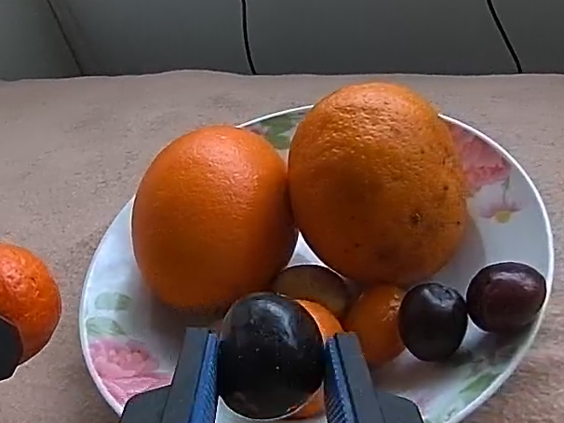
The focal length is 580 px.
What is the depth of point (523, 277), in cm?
15.4
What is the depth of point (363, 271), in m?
0.193
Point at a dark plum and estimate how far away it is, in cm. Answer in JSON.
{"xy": [268, 335], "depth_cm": 11.7}
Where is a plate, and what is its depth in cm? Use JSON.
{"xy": [128, 331], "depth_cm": 21.4}
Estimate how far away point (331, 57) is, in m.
0.504
